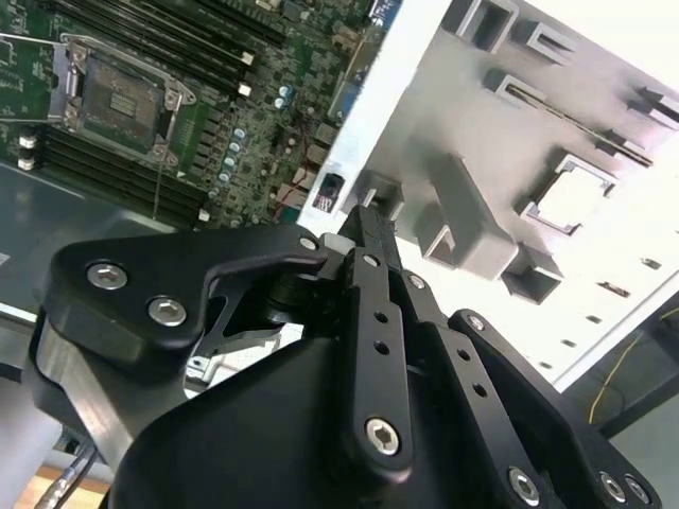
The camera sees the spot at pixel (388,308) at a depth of 10cm.
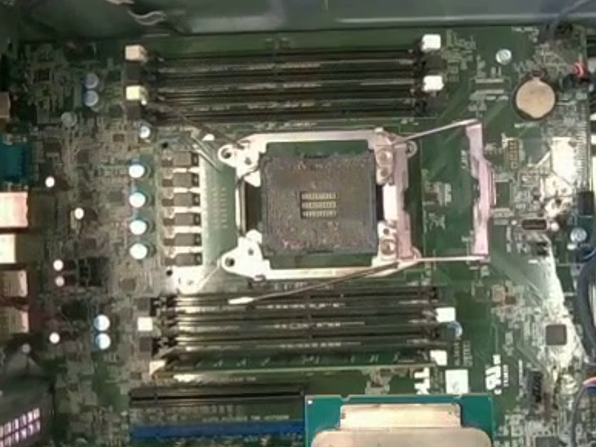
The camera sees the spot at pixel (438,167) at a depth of 31cm.
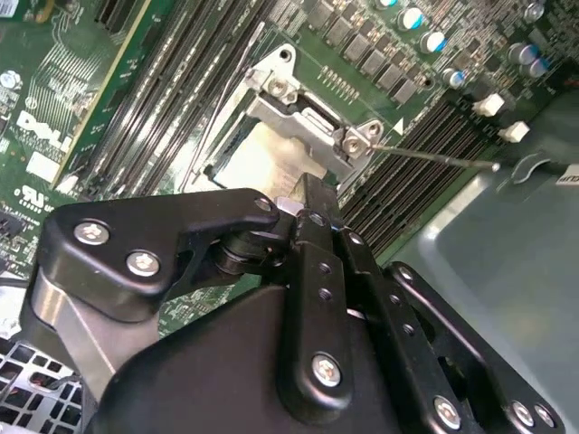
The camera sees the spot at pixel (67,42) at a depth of 16cm.
